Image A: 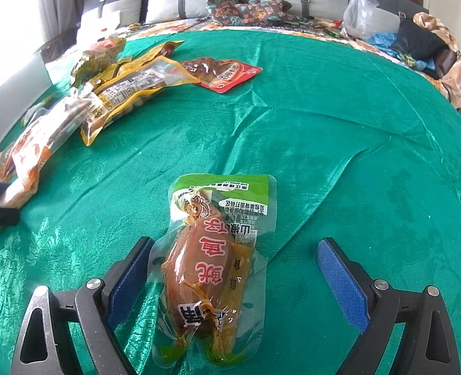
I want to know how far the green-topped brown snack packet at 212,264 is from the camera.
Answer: The camera's distance to the green-topped brown snack packet at 212,264 comes out to 8.9 centimetres.
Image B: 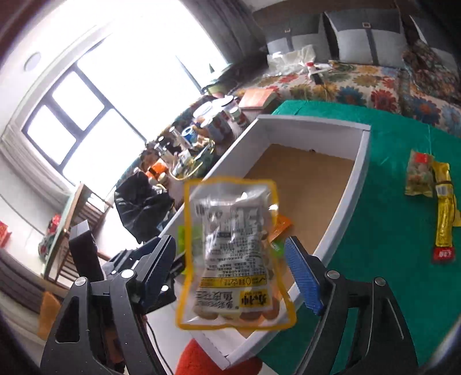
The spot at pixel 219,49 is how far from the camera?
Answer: The camera's distance to the spot at pixel 219,49 comes out to 130.6 centimetres.
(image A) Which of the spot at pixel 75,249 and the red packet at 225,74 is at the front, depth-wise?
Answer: Of the spot at pixel 75,249 and the red packet at 225,74, nearest the camera position is the spot at pixel 75,249.
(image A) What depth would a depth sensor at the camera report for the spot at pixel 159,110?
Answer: The depth of the spot at pixel 159,110 is 20.0 centimetres.
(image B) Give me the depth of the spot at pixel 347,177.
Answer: The distance from the camera to the spot at pixel 347,177 is 32.8 centimetres.
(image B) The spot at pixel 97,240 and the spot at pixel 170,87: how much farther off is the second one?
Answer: The depth of the spot at pixel 170,87 exceeds that of the spot at pixel 97,240 by 50.2 centimetres.
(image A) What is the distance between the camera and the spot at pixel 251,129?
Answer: In camera coordinates, the spot at pixel 251,129 has a depth of 17.5 centimetres.
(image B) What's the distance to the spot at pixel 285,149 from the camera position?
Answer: The camera sees the spot at pixel 285,149 at a depth of 48.1 centimetres.
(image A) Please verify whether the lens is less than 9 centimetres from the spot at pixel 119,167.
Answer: no
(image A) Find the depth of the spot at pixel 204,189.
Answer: The camera is separated from the spot at pixel 204,189 by 12.3 centimetres.
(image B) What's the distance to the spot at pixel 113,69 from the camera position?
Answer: The camera sees the spot at pixel 113,69 at a depth of 187.4 centimetres.
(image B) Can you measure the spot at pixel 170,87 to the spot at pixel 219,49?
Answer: Measured in 3D, the distance from the spot at pixel 170,87 to the spot at pixel 219,49 is 168.7 centimetres.
